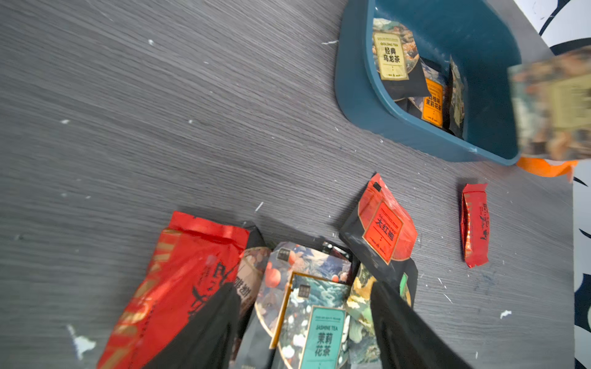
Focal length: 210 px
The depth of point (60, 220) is 12 cm.
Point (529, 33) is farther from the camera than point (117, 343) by 35 cm.
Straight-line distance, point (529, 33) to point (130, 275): 79 cm.
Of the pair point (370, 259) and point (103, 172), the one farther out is point (370, 259).
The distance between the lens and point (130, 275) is 13 cm.
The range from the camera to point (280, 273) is 15 cm.
